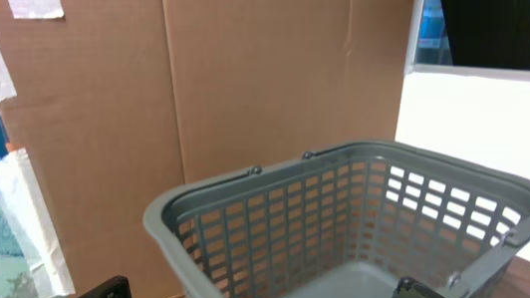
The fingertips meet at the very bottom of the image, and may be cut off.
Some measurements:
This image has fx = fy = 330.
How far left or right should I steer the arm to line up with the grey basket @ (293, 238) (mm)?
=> right: 54
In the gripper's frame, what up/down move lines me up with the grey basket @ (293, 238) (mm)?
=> down: 244
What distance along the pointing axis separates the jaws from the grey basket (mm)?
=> 360
